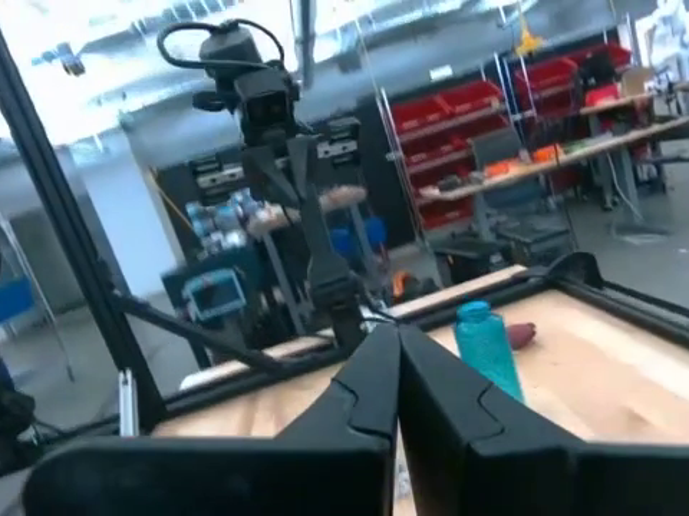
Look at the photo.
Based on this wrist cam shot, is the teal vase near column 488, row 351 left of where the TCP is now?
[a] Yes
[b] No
b
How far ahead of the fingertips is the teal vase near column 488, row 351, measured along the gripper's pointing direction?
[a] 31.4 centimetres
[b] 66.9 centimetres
a
